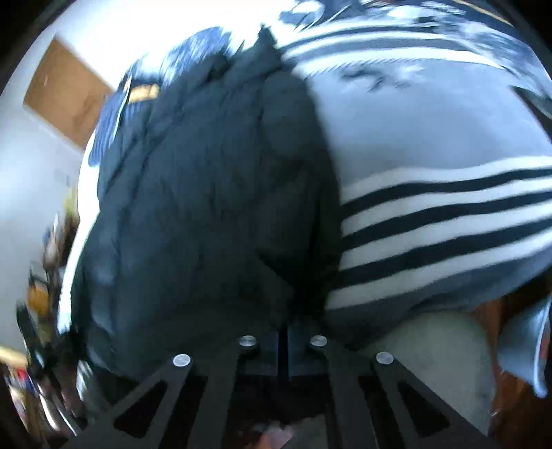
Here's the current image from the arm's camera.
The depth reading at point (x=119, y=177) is 0.301 m.
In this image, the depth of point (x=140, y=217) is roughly 0.207 m.
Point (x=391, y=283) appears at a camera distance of 0.110 m.
